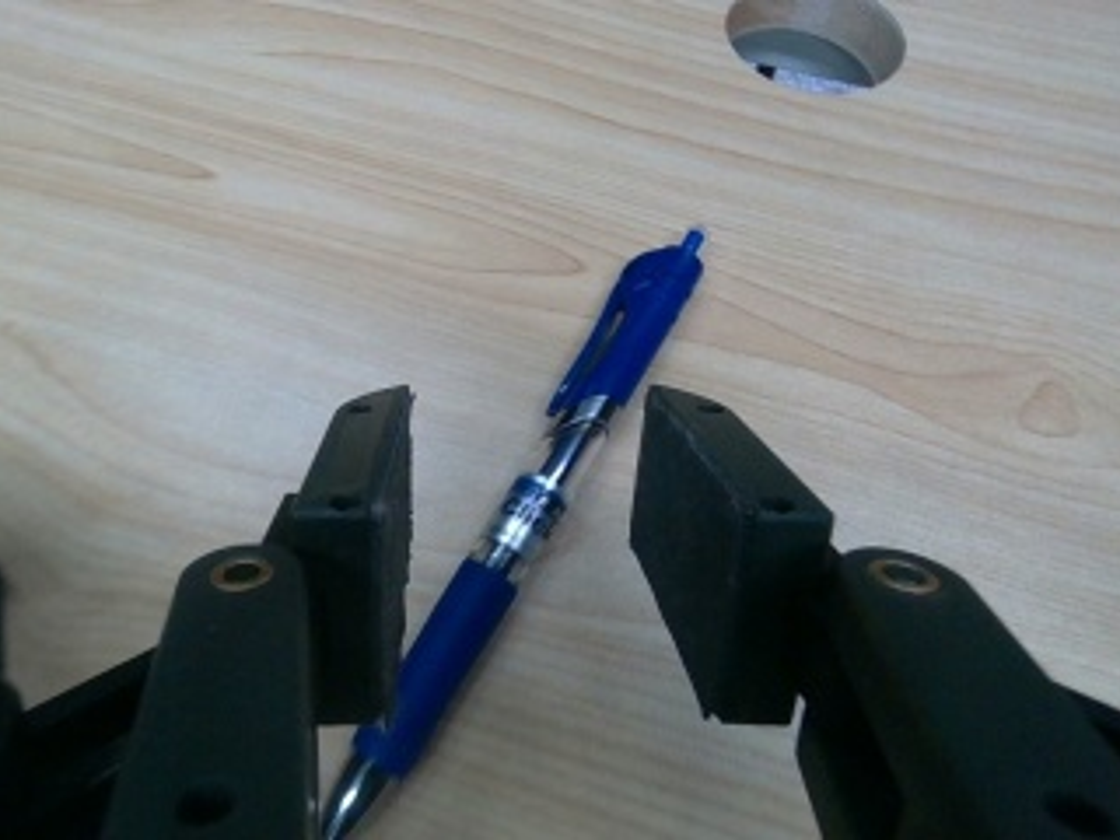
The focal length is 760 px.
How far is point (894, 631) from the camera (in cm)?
6.2
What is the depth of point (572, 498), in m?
0.151
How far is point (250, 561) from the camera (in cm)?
7.2
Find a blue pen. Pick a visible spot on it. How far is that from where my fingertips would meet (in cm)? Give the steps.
Where the fingertips would meet: at (510, 463), depth ~ 11.2 cm
Blue pen: at (659, 274), depth ~ 16.9 cm
Ahead = object depth - fingertip depth = 16.9 - 11.2 = 5.7 cm
Right of the fingertips ~ 3.8 cm
Down from the fingertips ~ -3.9 cm
Total distance = sqrt(ahead**2 + right**2 + down**2) = sqrt(5.7**2 + 3.8**2 + (-3.9)**2) = 7.9 cm
